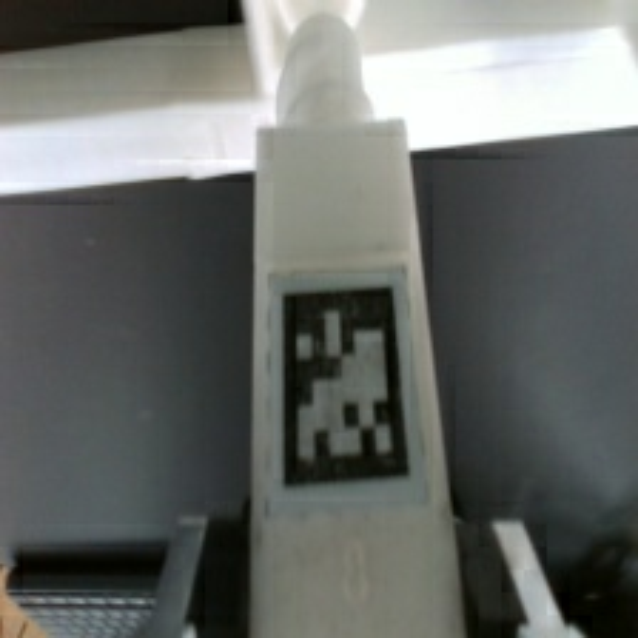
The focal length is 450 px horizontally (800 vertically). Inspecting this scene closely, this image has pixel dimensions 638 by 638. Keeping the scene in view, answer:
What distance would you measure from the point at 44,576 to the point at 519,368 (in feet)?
1.59

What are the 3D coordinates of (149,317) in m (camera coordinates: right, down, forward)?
(-0.108, 0.001, 0.281)

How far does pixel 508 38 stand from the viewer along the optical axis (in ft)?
0.52

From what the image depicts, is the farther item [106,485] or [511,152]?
[106,485]

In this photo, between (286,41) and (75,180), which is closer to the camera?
(286,41)

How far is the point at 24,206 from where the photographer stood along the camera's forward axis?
0.790ft

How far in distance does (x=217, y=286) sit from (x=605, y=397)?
26.2 cm

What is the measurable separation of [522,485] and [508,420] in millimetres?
65

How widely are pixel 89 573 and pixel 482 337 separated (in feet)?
1.41

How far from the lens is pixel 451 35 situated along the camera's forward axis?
16.1 centimetres

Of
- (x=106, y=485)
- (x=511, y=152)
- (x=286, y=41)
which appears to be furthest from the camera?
(x=106, y=485)

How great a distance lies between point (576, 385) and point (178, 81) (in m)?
0.27

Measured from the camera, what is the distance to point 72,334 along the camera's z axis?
0.956ft

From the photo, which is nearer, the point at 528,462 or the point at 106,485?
the point at 528,462

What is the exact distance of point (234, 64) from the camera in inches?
7.09

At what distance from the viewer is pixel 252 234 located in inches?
9.69

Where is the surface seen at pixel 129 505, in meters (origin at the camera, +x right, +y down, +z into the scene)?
(-0.175, 0.097, 0.407)

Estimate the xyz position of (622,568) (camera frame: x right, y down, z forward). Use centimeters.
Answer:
(29.5, 14.1, 44.3)

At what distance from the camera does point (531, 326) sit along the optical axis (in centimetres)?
27.5

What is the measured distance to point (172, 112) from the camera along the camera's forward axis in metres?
0.17

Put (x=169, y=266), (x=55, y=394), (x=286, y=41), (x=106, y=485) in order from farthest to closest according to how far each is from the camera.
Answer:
(x=106, y=485)
(x=55, y=394)
(x=169, y=266)
(x=286, y=41)

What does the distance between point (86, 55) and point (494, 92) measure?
0.17 meters

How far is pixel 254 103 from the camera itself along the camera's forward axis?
0.17m
